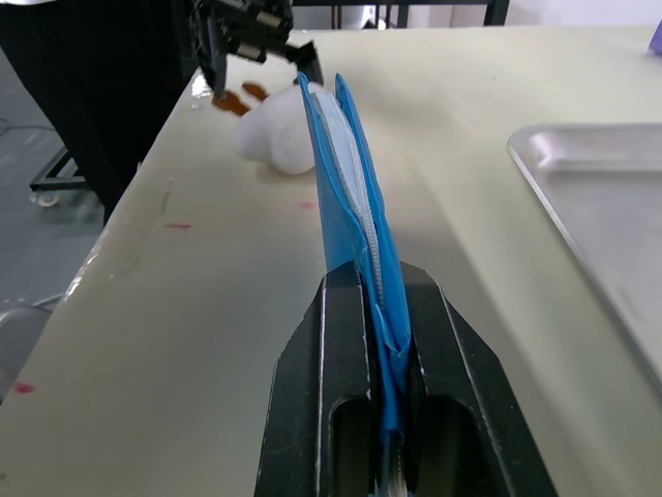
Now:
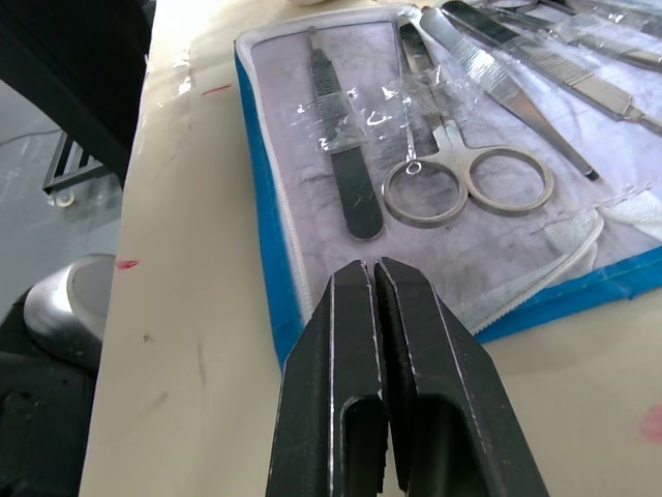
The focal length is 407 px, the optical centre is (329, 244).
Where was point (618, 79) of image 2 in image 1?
hidden
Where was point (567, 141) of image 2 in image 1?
hidden
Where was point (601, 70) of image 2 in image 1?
hidden
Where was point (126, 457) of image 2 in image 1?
out of view
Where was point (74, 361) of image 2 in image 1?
out of view
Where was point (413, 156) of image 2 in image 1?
hidden
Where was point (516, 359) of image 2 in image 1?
out of view
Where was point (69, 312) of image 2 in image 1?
out of view
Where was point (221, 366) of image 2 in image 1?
out of view
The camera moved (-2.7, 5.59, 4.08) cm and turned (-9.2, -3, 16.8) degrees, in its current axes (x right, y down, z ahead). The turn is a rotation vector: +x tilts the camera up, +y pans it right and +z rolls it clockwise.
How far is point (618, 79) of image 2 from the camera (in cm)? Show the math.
Match in image 1: hidden, so can't triangulate
Depth by eye ≈ 12.8 cm
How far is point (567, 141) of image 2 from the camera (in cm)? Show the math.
Match in image 1: hidden, so can't triangulate
Depth by eye ≈ 11.9 cm
